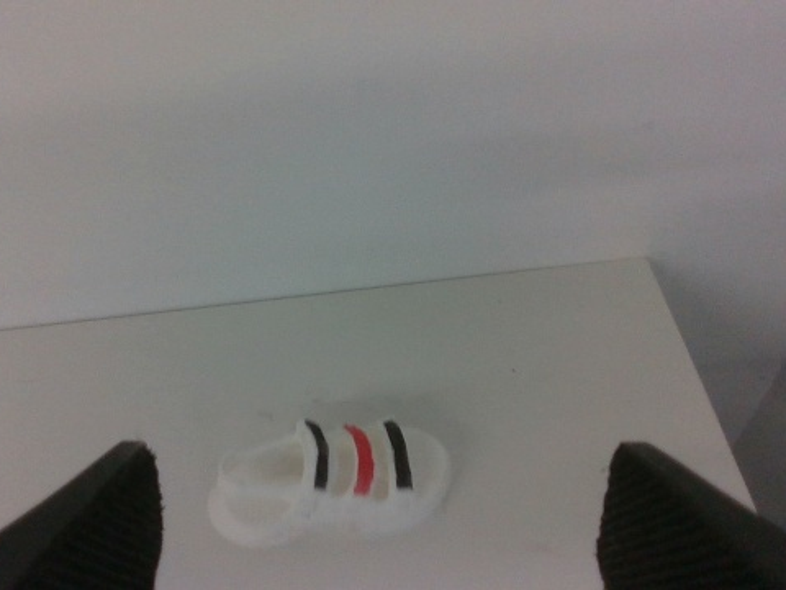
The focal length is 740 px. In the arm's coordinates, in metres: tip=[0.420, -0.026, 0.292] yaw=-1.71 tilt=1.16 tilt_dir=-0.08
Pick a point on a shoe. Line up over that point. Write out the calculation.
Shoe: at (334, 477)
Going straight down, the gripper lands: below the image
Gap right in the image: about -0.044 m
Gap up in the image: about 0.153 m
Image right, in the arm's axes = (cos(yaw), sin(yaw)) = (cos(-1.71), sin(-1.71)) = (-0.139, -0.990)
Image up, in the arm's axes = (-sin(yaw), cos(yaw)) = (0.990, -0.139)
Move = gap right * image right + gap up * image up = -0.044 * (-0.139, -0.990) + 0.153 * (0.990, -0.139) = (0.158, 0.022) m
Goal = tip + move = (0.420, -0.026) + (0.158, 0.022) = (0.578, -0.004) m
Length of the move = sqrt(0.158^2 + 0.022^2) = 0.160 m
Lined up before moving (within 0.02 m)? 0.160 >= 0.02, so no
